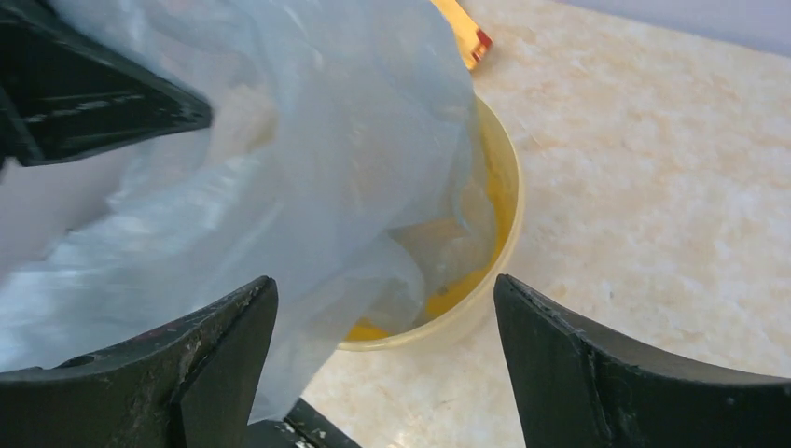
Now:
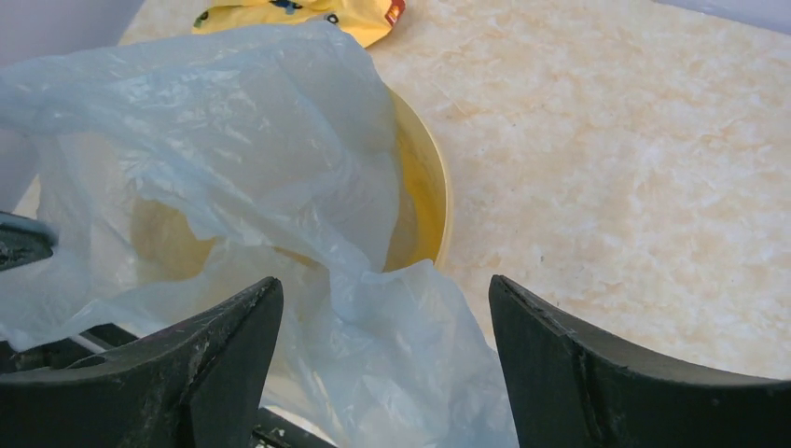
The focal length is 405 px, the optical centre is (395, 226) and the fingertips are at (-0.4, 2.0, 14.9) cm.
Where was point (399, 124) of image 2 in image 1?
[478, 127]
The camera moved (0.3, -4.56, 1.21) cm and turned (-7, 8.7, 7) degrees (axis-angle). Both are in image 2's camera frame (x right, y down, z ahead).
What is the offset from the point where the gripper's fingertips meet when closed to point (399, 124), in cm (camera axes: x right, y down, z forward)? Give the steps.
Same point in image 1: (478, 127)
Lens distortion: small
Corrected for the turn = (478, 127) rotated by (7, -8.7, -7) degrees = (402, 69)
Shift in y = 69 - 124 = -55 px
Pixels from centre = 69 - 226 = -157 px
Depth = (focal length * move down - pixels from centre * move ahead) / shift = (405 * (-4.56) - (-157) * 1.21) / (-55) = (-1846.8 - (-189.97)) / (-55) = -1656.83 / (-55) = 30.1 cm
Right of the camera = (x - centre x) * depth / focal length = (399 - 395) * 30.1 / 405 = 0.3 cm
Down from the camera = (y - centre y) * depth / focal length = (124 - 226) * 30.1 / 405 = -7.6 cm
Offset = (right, down, depth) - fingertips = (0.3, -7.6, 30.1) - (-0.4, 2.0, 14.9) = (0.7, -9.6, 15.2) cm
Would the fingertips close on that exact spot? no
